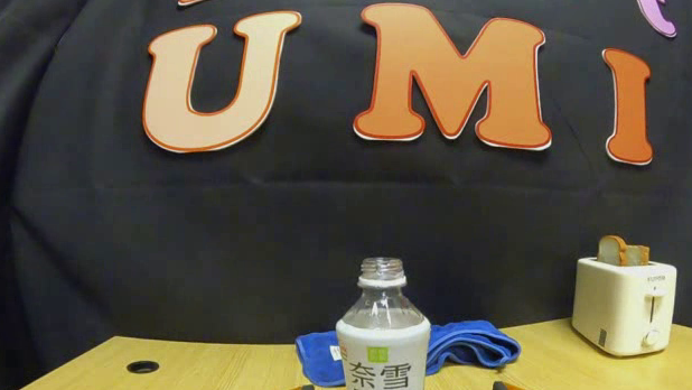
* **the point at (150, 274) camera distance:** 55.4 centimeters.
* **direct distance the point at (293, 330)–the point at (122, 327):** 35.2 centimeters.
* **the point at (293, 330) camera distance:** 56.6 centimeters.
* **the point at (302, 100) depth (from camera):** 56.7 centimeters.
* **dist the point at (127, 197) to the point at (168, 14):** 44.9 centimeters.
